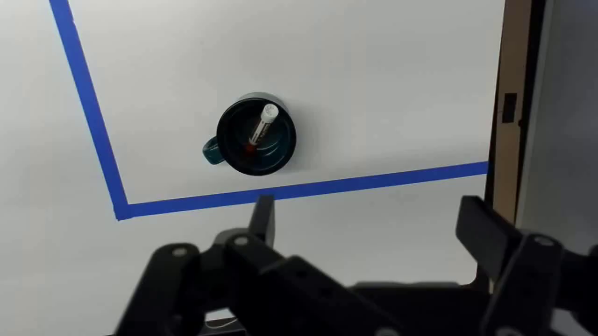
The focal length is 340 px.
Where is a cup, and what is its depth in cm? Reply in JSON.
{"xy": [258, 162], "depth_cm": 49.1}
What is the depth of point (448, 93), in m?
0.537
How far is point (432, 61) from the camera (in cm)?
51.7
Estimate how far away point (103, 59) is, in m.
0.478
